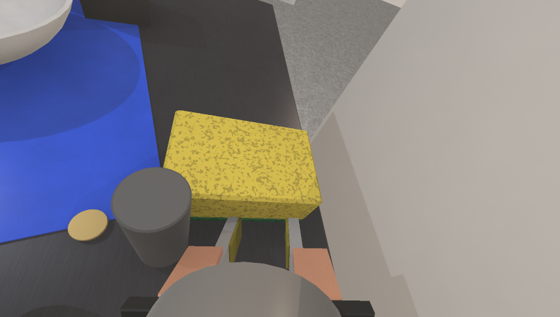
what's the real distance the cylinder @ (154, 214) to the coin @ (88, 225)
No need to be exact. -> I'd say 8 cm.
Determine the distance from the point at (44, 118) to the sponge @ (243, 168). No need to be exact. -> Roughly 14 cm.
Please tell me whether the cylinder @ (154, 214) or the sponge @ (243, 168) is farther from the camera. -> The sponge is deeper.
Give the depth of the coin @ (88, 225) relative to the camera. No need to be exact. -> About 13 cm from the camera.
